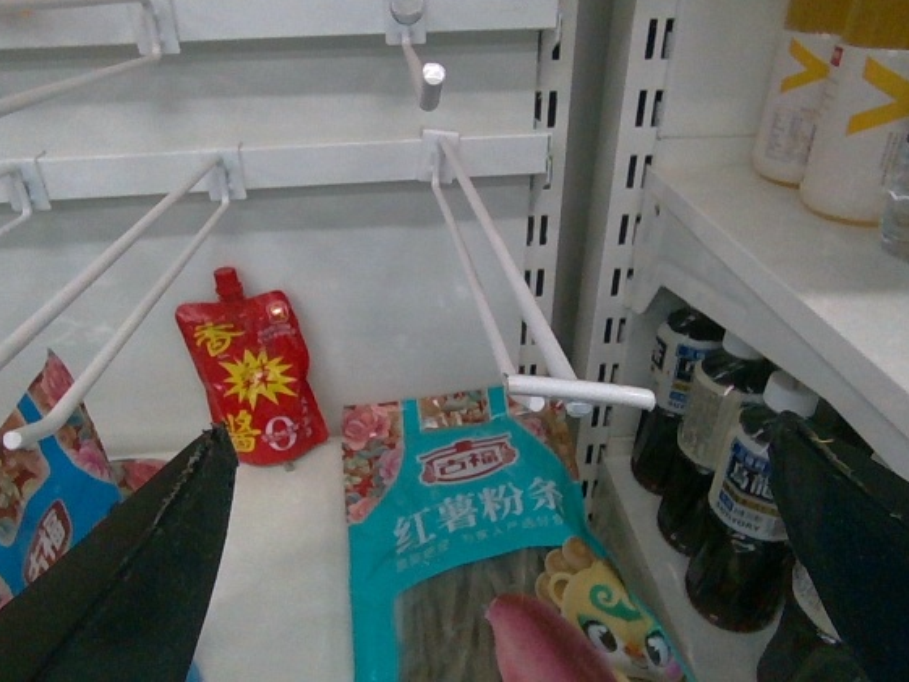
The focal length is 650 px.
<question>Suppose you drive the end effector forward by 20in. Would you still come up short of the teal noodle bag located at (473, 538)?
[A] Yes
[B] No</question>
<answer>[B]</answer>
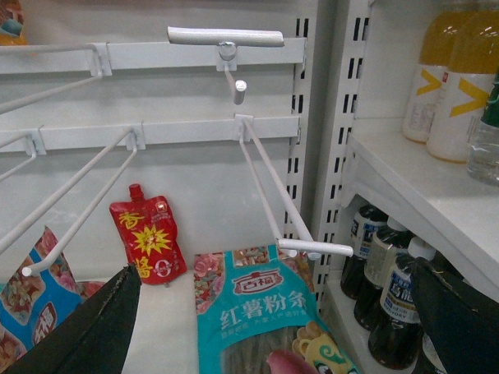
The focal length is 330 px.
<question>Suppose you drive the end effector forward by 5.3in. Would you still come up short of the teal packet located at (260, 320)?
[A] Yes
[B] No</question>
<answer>[A]</answer>
